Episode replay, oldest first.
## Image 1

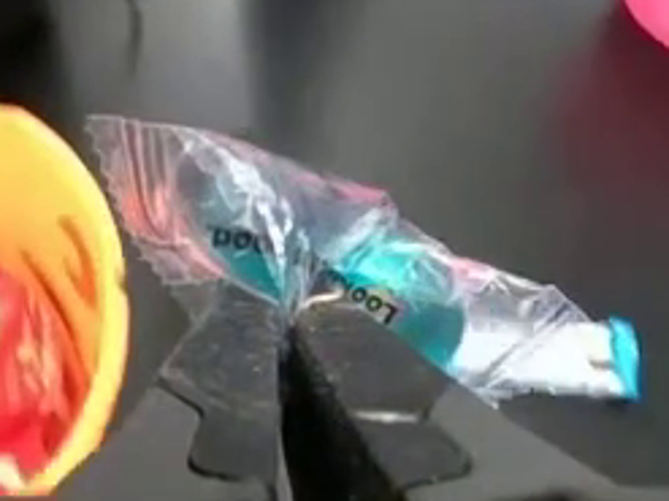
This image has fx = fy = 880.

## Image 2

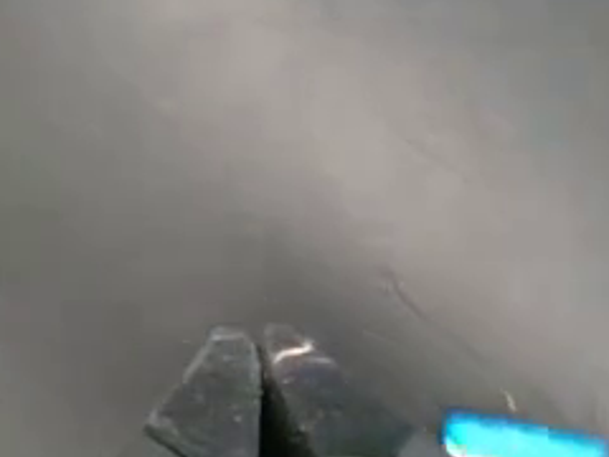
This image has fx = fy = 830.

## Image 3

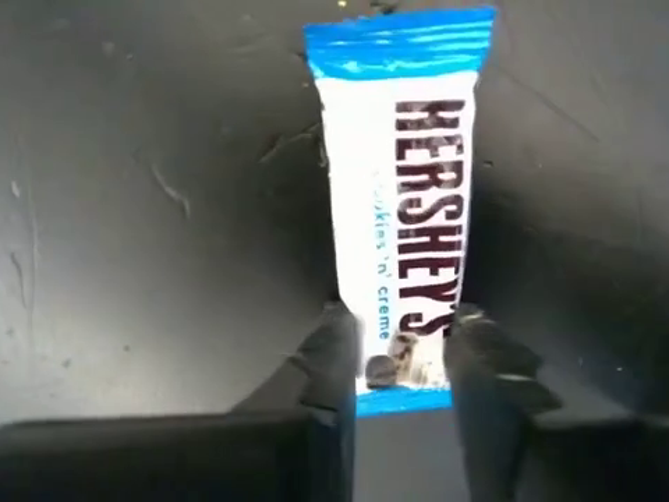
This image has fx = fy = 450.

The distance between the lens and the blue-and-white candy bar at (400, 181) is 89 mm.
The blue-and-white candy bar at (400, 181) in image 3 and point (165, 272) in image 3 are 56 mm apart.
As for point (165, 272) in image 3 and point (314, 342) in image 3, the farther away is point (165, 272) in image 3.
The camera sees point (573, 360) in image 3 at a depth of 100 mm.
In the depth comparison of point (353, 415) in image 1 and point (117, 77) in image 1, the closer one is point (353, 415) in image 1.
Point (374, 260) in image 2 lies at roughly 199 mm from the camera.
